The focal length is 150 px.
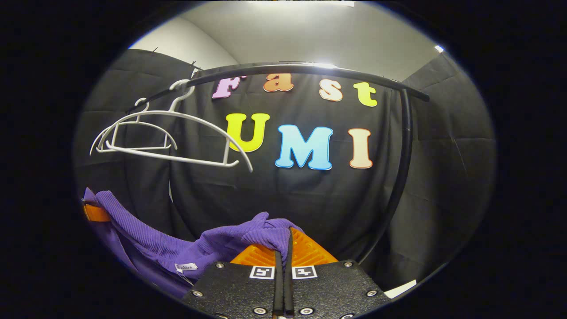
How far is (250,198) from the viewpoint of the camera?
3.176 ft

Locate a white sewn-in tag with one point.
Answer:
(185, 267)

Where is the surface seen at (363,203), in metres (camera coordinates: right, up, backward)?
(0.605, -0.352, -0.924)

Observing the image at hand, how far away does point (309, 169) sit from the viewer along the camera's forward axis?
38.22 inches

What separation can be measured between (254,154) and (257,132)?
19.8 centimetres

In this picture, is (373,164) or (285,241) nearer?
(285,241)

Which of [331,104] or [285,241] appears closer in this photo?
[285,241]

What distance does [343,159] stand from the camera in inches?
37.67

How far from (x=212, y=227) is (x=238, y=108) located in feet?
3.756

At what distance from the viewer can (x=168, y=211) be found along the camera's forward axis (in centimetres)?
84.6

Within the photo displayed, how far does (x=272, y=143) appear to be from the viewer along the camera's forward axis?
3.335 ft

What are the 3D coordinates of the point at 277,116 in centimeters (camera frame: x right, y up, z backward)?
(-5.5, 40.4, -103.9)

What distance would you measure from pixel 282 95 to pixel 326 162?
0.705 meters

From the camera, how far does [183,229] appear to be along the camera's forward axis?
0.927 metres

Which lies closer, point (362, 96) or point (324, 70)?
point (324, 70)

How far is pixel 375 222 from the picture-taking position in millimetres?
804

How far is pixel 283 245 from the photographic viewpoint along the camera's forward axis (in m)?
0.098

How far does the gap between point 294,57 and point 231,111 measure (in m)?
2.705
